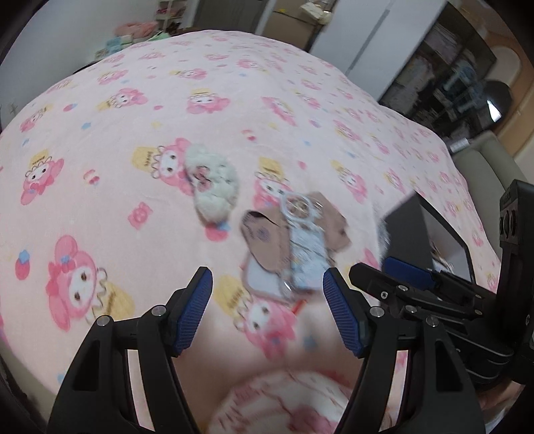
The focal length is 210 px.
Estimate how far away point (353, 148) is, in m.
0.472
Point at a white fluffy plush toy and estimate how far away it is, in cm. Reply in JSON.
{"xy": [214, 178], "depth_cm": 22.6}
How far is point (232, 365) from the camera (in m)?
0.163
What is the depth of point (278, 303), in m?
0.215
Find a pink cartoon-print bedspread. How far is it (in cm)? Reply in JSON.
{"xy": [102, 231], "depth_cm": 16.1}
